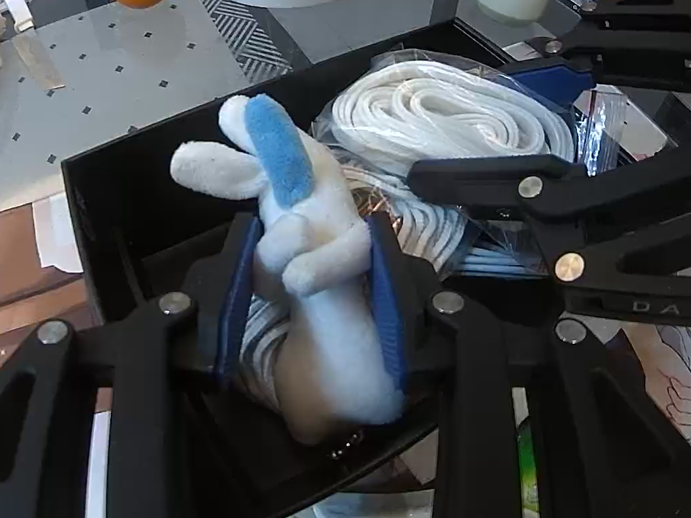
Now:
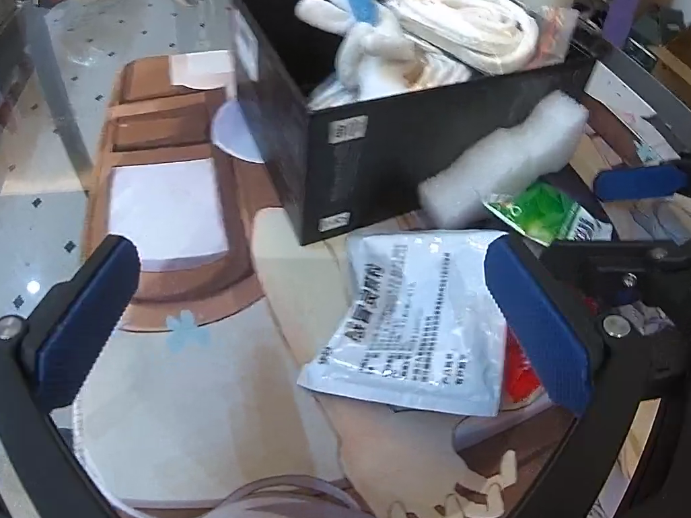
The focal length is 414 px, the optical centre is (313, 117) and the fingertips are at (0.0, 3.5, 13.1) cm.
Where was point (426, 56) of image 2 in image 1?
[398, 206]
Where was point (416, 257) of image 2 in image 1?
out of view
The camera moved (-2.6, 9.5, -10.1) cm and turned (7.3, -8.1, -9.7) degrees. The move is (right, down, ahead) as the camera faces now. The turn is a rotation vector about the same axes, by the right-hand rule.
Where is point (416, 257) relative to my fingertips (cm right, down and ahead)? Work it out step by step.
In image 1: out of view, so can't triangulate
Depth ≈ 15.8 cm
Right of the camera ≈ 4.2 cm
Down from the camera ≈ 5.7 cm
Offset = (right, down, depth) − fingertips = (4.2, 5.7, 15.8) − (0.0, 3.5, 13.1) = (4.2, 2.2, 2.7) cm
Would the fingertips close on that exact spot? no
